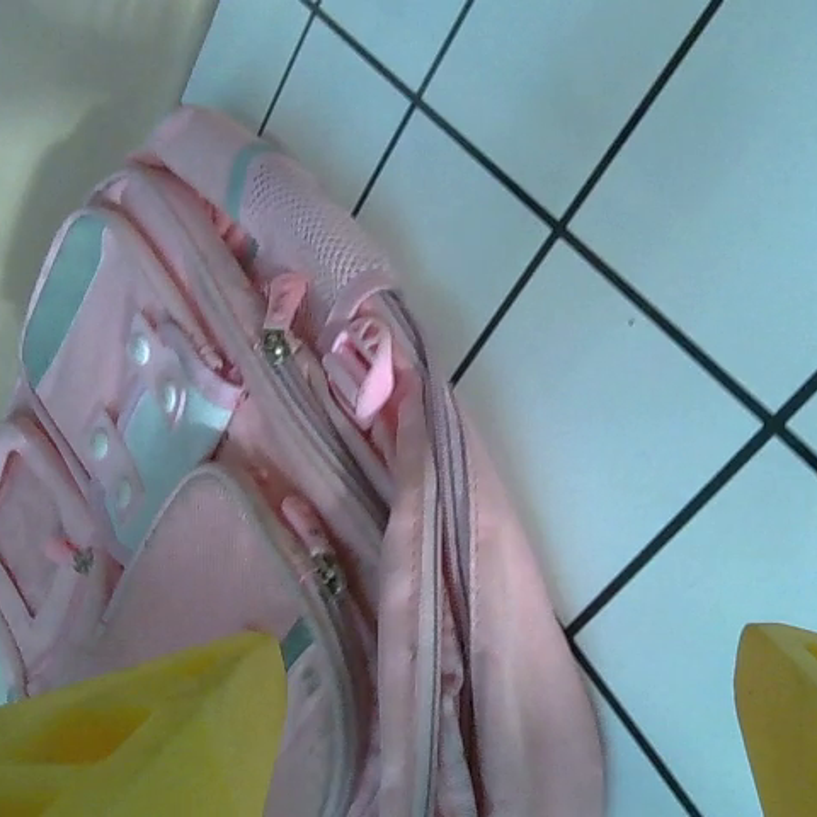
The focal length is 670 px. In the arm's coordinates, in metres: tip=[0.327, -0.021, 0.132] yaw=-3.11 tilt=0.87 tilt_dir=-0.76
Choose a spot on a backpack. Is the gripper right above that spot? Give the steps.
Backpack: pixel (232, 450)
Where the gripper would land: (785, 572)
Gap right in the picture ≈ -0.193 m
Gap up in the picture ≈ 0.042 m
Picture right, in the arm's axes = (cos(yaw), sin(yaw)) = (cos(-3.11), sin(-3.11)) = (-1.000, -0.032)
Picture up, in the arm's axes = (-sin(yaw), cos(yaw)) = (0.032, -1.000)
Move = gap right × picture right + gap up × picture up = -0.193 × (-1.000, -0.032) + 0.042 × (0.032, -1.000) = (0.194, -0.036) m
Goal = tip + move = (0.327, -0.021) + (0.194, -0.036) = (0.521, -0.057) m
Distance to move = √(0.194² + (-0.036)²) = 0.197 m
Lined up (within 0.02 m)? 0.197 ≥ 0.02, so no
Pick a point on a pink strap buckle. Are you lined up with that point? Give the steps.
Pink strap buckle: pixel (358, 365)
Where the gripper would land: (785, 572)
Gap right in the picture ≈ -0.134 m
Gap up in the picture ≈ 0.070 m
Picture right, in the arm's axes = (cos(yaw), sin(yaw)) = (cos(-3.11), sin(-3.11)) = (-1.000, -0.032)
Picture up, in the arm's axes = (-sin(yaw), cos(yaw)) = (0.032, -1.000)
Move = gap right × picture right + gap up × picture up = -0.134 × (-1.000, -0.032) + 0.070 × (0.032, -1.000) = (0.136, -0.066) m
Goal = tip + move = (0.327, -0.021) + (0.136, -0.066) = (0.463, -0.087) m
Distance to move = √(0.136² + (-0.066)²) = 0.151 m
Lined up (within 0.02 m)? 0.151 ≥ 0.02, so no
